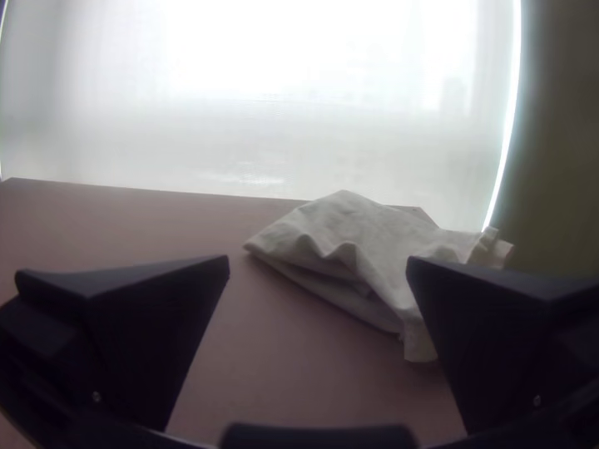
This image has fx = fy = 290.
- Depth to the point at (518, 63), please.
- 52.0 cm
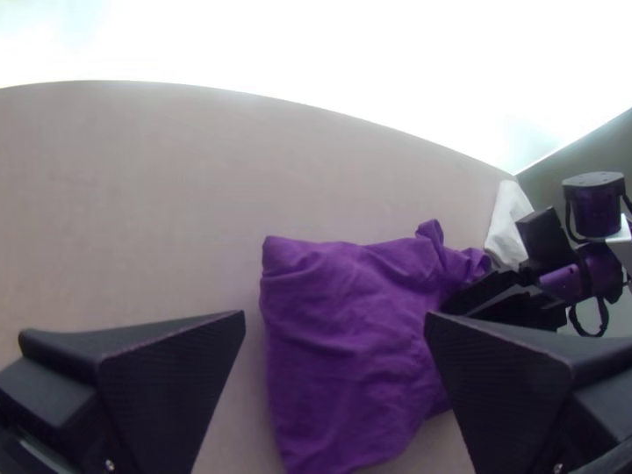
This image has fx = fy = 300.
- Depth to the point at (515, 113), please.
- 61.5 cm
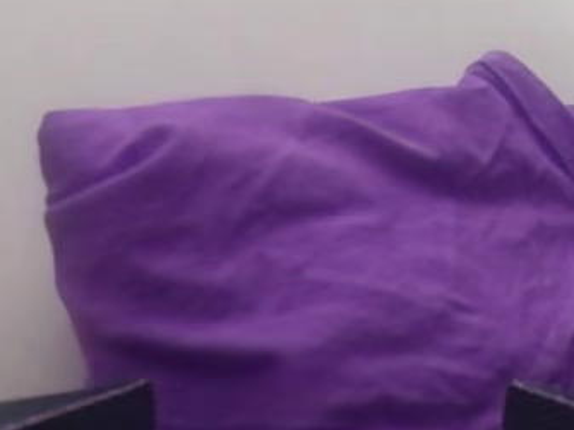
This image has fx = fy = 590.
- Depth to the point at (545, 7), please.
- 44.5 cm
